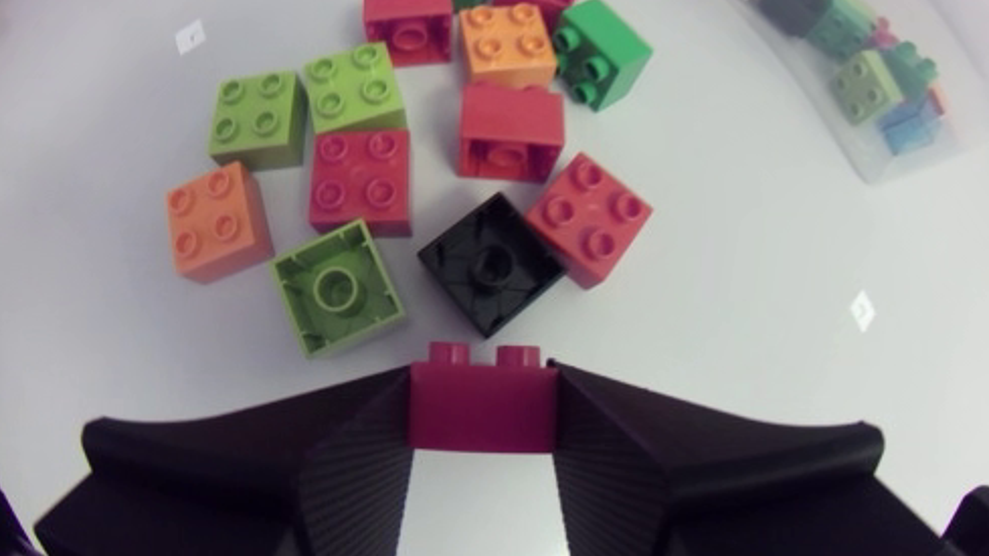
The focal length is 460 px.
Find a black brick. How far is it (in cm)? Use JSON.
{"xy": [492, 263], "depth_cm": 13.7}
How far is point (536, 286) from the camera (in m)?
0.133
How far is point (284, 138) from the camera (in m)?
0.140
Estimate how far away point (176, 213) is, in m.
0.128
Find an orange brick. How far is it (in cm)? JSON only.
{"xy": [219, 223], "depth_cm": 13.1}
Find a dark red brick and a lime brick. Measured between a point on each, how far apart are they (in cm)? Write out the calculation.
Dark red brick: at (484, 395), depth ~ 9.3 cm
Lime brick: at (340, 288), depth ~ 13.7 cm
Difference across the image ~ 4.9 cm
Depth difference = 13.7 - 9.3 = 4.4 cm
Total distance = sqrt(difference across the image**2 + depth difference**2) = sqrt(4.9**2 + 4.4**2) = 6.6 cm
